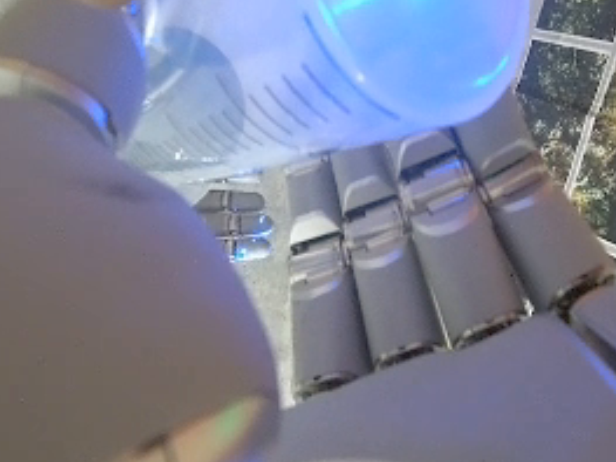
lens-to-pixel <603, 29> distance:
561 millimetres.
depth of pixel <572, 104>:
594 millimetres.
pixel <605, 80> z-depth:
559 millimetres.
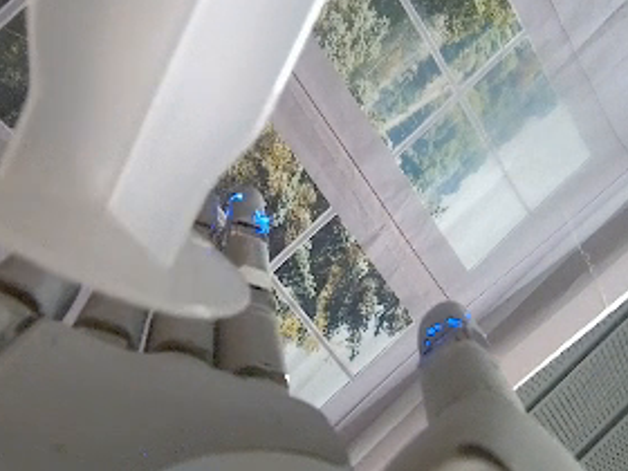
lens-to-pixel <431, 232> distance:
706 millimetres.
depth of pixel <469, 95>:
683 millimetres.
pixel <568, 171> z-depth:
751 millimetres.
